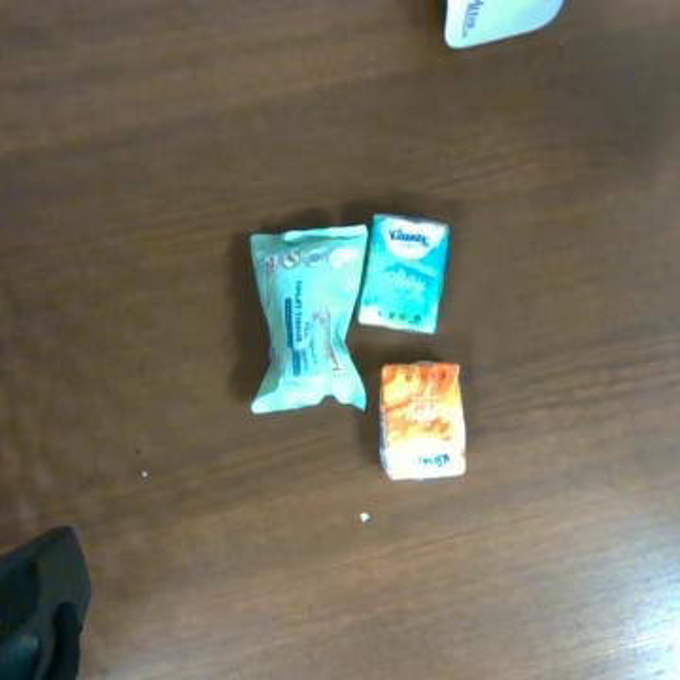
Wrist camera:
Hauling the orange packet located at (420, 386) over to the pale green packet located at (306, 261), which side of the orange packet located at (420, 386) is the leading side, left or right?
left
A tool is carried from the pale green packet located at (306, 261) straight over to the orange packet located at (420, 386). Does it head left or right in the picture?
right
